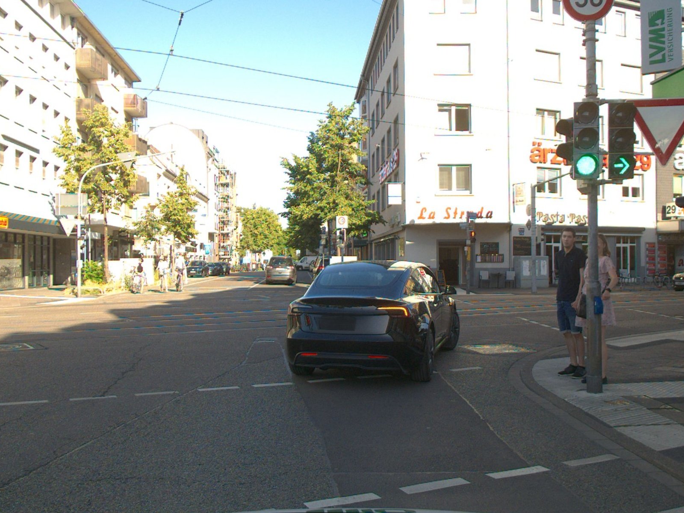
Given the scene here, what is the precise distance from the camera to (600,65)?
7.91 meters

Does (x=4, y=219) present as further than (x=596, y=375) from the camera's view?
Yes

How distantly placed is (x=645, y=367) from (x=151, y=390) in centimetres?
637

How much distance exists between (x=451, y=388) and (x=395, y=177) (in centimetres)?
3407

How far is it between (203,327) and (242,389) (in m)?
6.87

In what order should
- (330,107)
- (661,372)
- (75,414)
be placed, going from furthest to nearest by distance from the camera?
1. (330,107)
2. (661,372)
3. (75,414)

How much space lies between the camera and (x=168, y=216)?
5665 centimetres

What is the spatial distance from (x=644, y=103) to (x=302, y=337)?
4.61m

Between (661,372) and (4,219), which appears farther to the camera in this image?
(4,219)

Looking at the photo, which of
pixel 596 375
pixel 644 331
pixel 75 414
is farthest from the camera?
pixel 644 331

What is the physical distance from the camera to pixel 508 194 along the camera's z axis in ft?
123

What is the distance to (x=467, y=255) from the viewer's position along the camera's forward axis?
39336 mm

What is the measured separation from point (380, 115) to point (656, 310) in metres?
32.7

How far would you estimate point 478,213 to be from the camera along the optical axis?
35.5 metres

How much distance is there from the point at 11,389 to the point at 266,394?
2911mm

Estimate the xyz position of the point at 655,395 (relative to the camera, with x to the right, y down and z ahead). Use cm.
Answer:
(332, 140, 741)

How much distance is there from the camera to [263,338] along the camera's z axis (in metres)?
12.7

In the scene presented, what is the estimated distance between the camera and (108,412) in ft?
22.1

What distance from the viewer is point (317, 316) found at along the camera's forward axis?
8.03 m

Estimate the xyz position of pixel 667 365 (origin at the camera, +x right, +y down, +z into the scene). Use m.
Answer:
(4.33, 1.38, 9.32)

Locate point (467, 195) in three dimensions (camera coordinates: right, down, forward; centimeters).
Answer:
(671, -314, 3711)

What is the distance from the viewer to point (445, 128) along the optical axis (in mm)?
37555

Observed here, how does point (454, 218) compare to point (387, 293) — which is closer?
point (387, 293)
